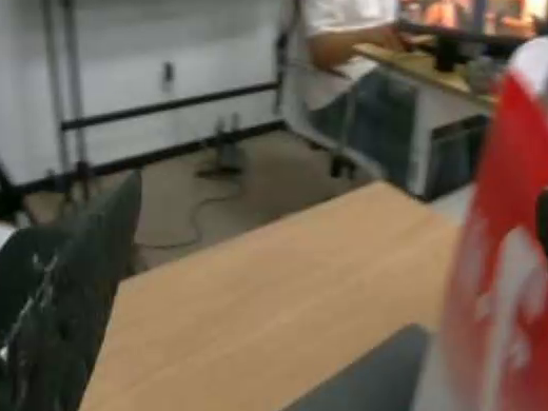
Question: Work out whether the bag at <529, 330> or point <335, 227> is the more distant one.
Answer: Farther: point <335, 227>

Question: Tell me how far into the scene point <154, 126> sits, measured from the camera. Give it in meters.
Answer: Looks like 3.078 m.

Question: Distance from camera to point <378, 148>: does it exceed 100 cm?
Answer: Yes.

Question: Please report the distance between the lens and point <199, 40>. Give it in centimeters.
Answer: The camera is 316.0 cm from point <199, 40>.

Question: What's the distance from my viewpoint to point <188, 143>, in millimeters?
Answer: I'd say 3237 mm.

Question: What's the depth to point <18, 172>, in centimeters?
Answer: It's roughly 274.5 cm from the lens.

